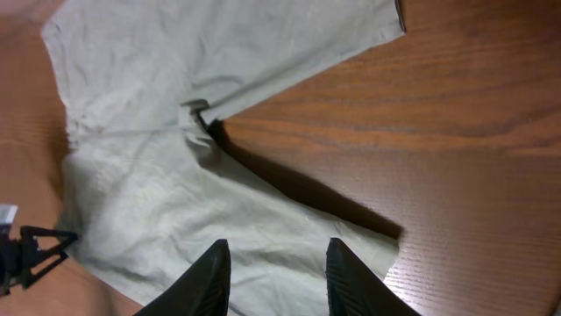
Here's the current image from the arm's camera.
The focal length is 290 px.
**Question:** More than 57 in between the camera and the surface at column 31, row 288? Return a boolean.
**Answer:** False

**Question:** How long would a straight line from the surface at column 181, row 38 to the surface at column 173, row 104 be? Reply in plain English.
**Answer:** roughly 3.5 in

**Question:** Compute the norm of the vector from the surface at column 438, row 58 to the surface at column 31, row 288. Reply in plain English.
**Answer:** The distance is about 35.7 in.

